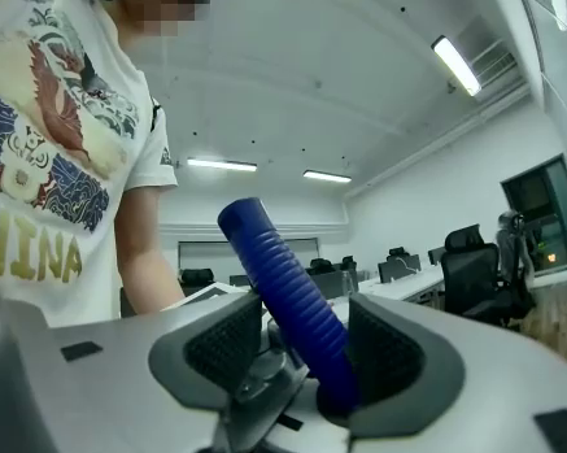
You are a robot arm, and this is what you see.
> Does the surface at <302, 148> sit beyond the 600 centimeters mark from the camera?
nope
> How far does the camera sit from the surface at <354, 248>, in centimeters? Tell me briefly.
In this image, the depth of the surface at <354, 248> is roughly 545 centimeters.
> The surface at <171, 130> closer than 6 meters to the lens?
yep
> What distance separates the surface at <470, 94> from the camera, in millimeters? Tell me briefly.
The distance from the camera to the surface at <470, 94> is 1530 millimeters.
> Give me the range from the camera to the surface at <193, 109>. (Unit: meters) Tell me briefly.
Measured from the camera, the surface at <193, 109> is 2.73 meters away.
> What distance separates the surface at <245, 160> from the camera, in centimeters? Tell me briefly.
The z-distance from the camera to the surface at <245, 160> is 414 centimeters.
